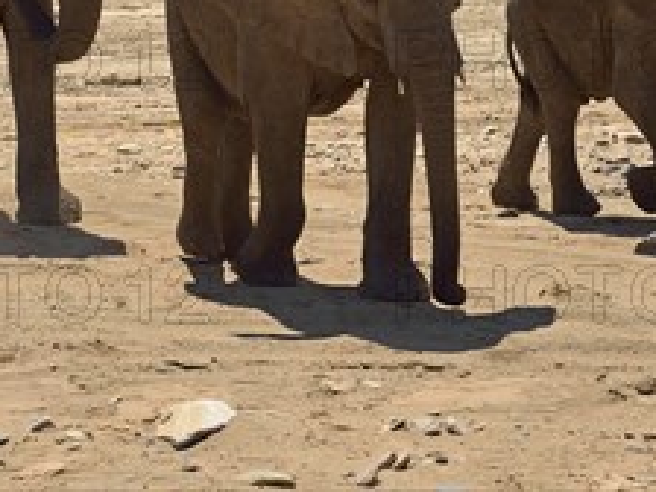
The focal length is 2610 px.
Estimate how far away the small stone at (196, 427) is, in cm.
953.1
